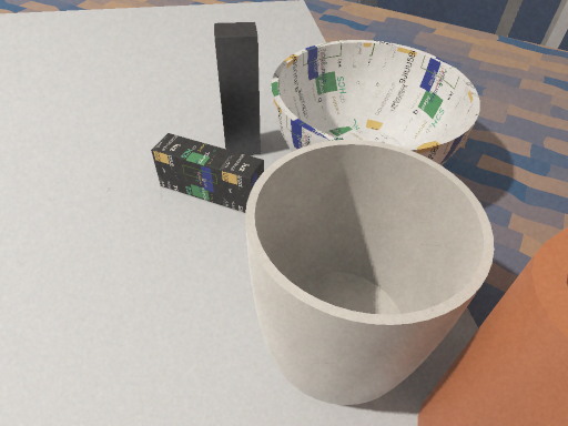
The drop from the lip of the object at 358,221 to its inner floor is 4 in.
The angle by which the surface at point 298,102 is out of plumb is 24°.
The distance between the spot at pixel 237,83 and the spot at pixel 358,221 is 5 in.
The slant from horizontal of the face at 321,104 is 60°.
